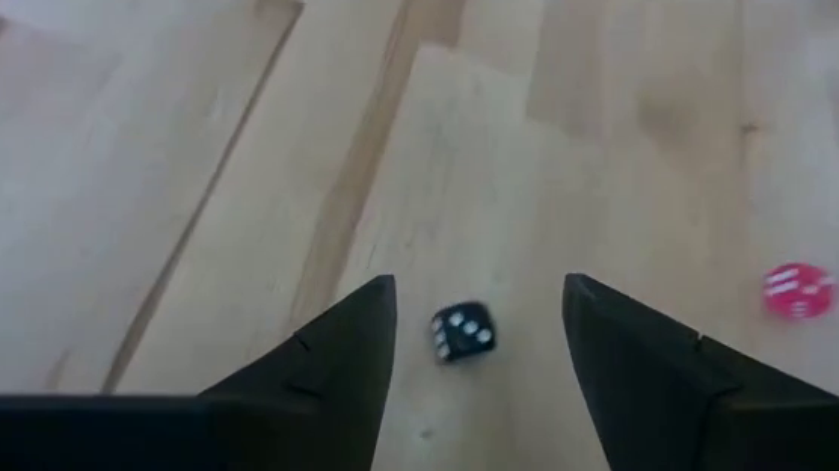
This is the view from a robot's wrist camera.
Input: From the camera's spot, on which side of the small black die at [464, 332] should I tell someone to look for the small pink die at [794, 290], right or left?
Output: Right.
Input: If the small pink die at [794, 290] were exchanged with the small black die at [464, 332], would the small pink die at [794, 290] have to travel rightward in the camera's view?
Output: No.
